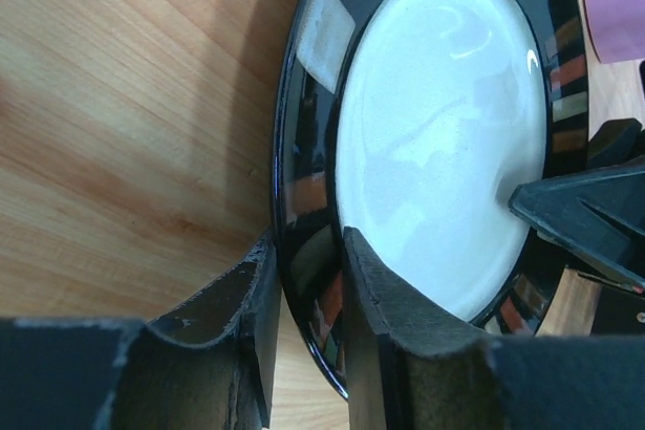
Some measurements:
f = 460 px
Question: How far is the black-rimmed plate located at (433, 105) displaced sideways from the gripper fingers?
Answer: Right 51 mm

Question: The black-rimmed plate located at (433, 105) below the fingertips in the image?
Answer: No

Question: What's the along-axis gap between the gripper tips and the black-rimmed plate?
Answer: Approx. 66 mm

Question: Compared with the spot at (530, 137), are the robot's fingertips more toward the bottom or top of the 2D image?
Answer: Bottom

